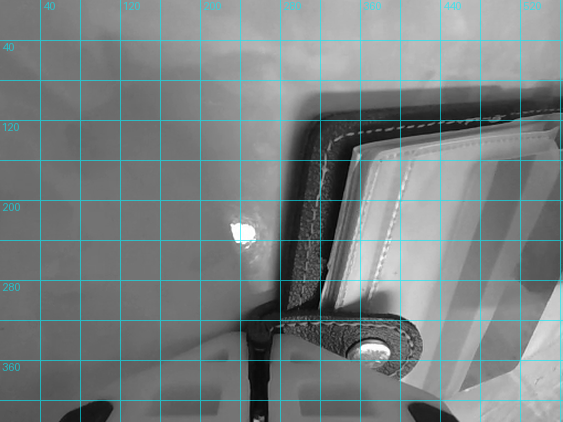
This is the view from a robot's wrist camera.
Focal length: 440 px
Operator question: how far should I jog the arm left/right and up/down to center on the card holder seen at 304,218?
8 mm right / 33 mm up
